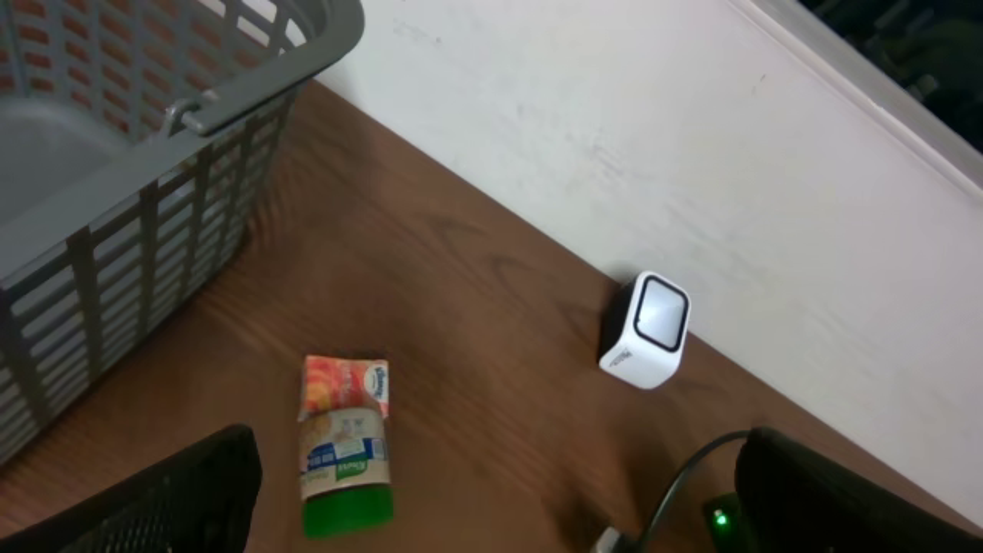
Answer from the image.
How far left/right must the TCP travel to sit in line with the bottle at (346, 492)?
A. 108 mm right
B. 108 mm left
B.
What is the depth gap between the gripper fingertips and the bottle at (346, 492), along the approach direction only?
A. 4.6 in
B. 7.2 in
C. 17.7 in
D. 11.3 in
B.
